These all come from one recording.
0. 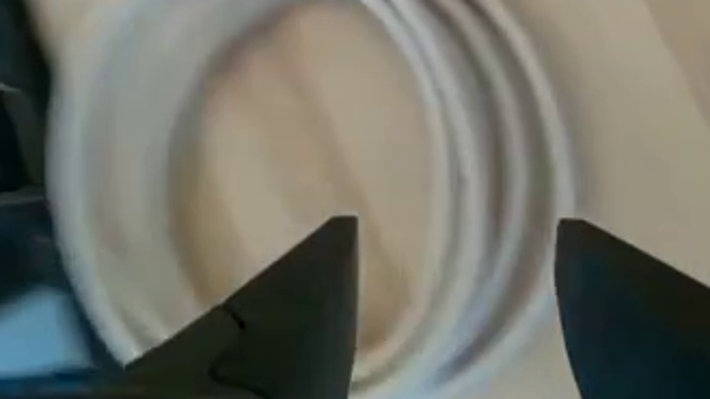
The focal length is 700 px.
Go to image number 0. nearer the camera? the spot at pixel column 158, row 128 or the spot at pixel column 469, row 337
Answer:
The spot at pixel column 469, row 337.
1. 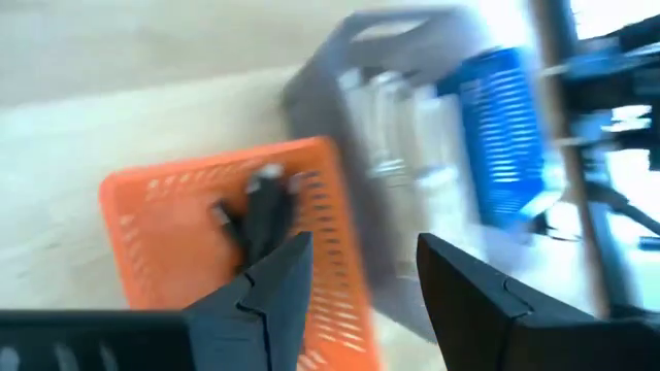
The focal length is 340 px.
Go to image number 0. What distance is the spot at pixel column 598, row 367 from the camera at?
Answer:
~9.0 cm.
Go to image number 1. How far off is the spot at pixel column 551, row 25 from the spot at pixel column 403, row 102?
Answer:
~46.0 cm.
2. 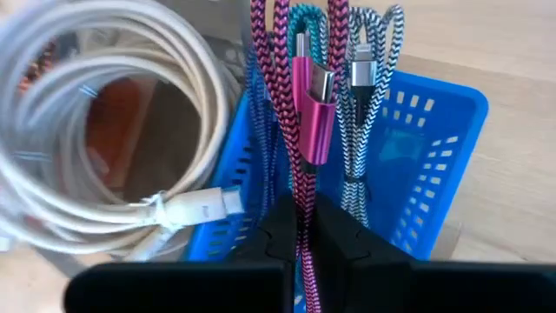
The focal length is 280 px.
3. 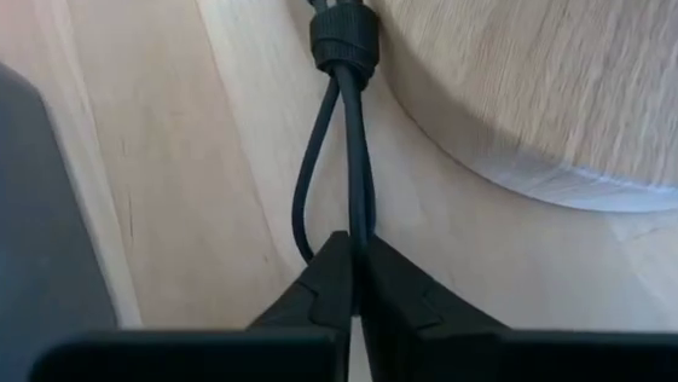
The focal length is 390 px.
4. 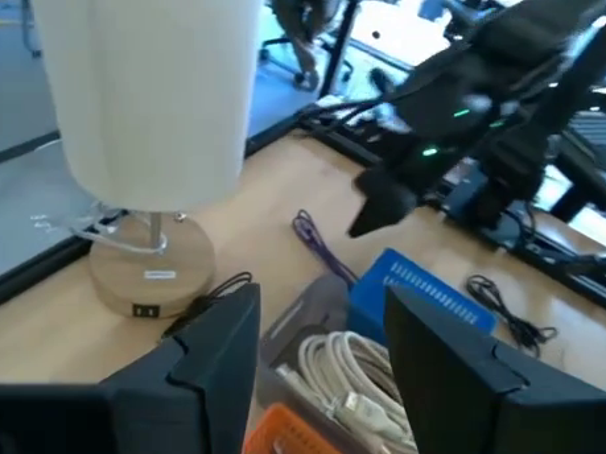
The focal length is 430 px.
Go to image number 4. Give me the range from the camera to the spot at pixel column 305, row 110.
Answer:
~84.4 cm.
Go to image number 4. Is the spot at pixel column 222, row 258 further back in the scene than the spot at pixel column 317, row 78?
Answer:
No.
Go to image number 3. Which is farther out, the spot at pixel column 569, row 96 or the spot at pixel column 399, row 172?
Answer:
The spot at pixel column 399, row 172.
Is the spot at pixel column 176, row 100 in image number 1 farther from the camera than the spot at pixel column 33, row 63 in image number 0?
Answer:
No.
